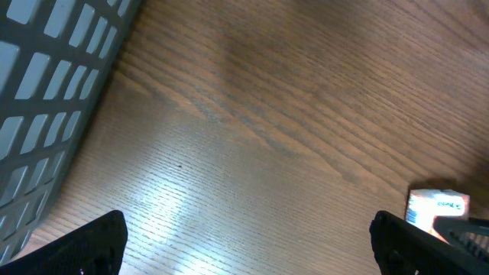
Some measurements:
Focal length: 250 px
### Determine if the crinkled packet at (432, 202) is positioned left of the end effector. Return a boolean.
False

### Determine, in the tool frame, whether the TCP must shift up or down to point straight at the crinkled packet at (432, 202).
You'd move down.

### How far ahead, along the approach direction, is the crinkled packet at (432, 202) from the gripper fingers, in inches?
Around 5.4 in to go.

